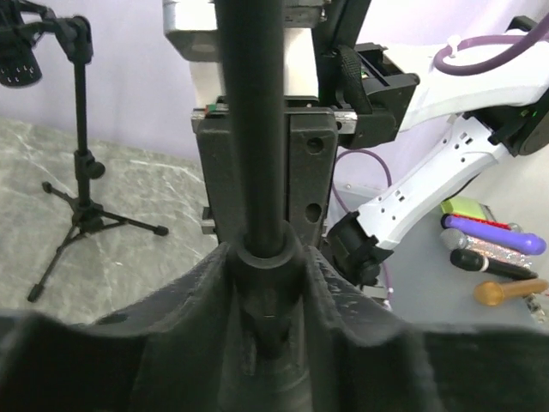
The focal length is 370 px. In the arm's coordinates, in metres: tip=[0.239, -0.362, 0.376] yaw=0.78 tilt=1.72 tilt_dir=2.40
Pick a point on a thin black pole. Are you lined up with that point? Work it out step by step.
Thin black pole: pixel (250, 19)
Where the gripper would land, going straight down: below the image
Error right in the image ≈ -0.028 m
Error up in the image ≈ -0.026 m (as if seen from straight overhead; perspective puts the point's pixel above the landing spot)
Image right, in the arm's axes = (cos(yaw), sin(yaw)) = (cos(0.78), sin(0.78)) = (0.711, 0.703)
Image up, in the arm's axes = (-sin(yaw), cos(yaw)) = (-0.703, 0.711)
Move = error right × image right + error up × image up = -0.028 × (0.711, 0.703) + (-0.026) × (-0.703, 0.711) = (-0.002, -0.038) m
Target = tip + move = (0.239, -0.362) + (-0.002, -0.038) = (0.237, -0.400) m
Length of the move = √((-0.002)² + (-0.038)²) = 0.038 m
Lined up (within 0.02 m)? 0.038 ≥ 0.02, so no
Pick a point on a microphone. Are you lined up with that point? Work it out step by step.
Microphone: pixel (2, 39)
Where the gripper would land, going straight down: below the image
Error right in the image ≈ -0.232 m
Error up in the image ≈ 0.234 m
Image right, in the arm's axes = (cos(yaw), sin(yaw)) = (cos(0.78), sin(0.78)) = (0.711, 0.703)
Image up, in the arm's axes = (-sin(yaw), cos(yaw)) = (-0.703, 0.711)
Move = error right × image right + error up × image up = -0.232 × (0.711, 0.703) + 0.234 × (-0.703, 0.711) = (-0.329, 0.003) m
Target = tip + move = (0.239, -0.362) + (-0.329, 0.003) = (-0.090, -0.359) m
Length of the move = √((-0.329)² + 0.003²) = 0.329 m
Lined up (within 0.02 m)? 0.329 ≥ 0.02, so no
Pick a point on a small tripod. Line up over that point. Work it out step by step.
Small tripod: pixel (70, 29)
Where the gripper would land, going straight down: below the image
Error right in the image ≈ -0.175 m
Error up in the image ≈ 0.237 m
Image right, in the arm's axes = (cos(yaw), sin(yaw)) = (cos(0.78), sin(0.78)) = (0.711, 0.703)
Image up, in the arm's axes = (-sin(yaw), cos(yaw)) = (-0.703, 0.711)
Move = error right × image right + error up × image up = -0.175 × (0.711, 0.703) + 0.237 × (-0.703, 0.711) = (-0.291, 0.045) m
Target = tip + move = (0.239, -0.362) + (-0.291, 0.045) = (-0.052, -0.317) m
Length of the move = √((-0.291)² + 0.045²) = 0.294 m
Lined up before the move (within 0.02 m)? 0.294 ≥ 0.02, so no
